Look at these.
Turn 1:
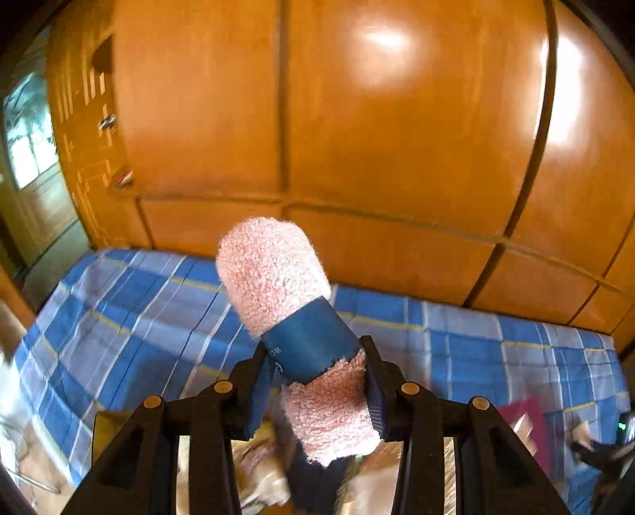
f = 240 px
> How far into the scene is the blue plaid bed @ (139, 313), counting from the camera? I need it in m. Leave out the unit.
0.391
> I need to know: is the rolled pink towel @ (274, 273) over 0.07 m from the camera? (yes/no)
Yes
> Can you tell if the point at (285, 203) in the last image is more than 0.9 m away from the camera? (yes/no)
No
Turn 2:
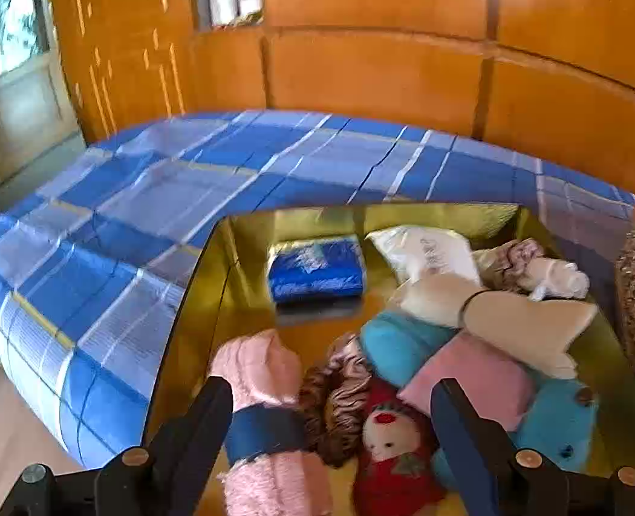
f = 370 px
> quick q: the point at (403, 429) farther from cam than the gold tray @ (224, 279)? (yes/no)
No
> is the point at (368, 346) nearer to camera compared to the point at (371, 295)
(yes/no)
Yes
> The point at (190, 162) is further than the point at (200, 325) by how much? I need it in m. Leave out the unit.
0.269
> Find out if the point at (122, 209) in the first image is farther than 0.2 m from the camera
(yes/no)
Yes
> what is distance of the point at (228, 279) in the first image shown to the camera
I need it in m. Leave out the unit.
0.111
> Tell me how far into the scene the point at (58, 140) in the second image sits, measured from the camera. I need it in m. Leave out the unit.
2.737
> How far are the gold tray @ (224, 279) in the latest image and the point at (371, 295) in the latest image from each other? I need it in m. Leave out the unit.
0.123
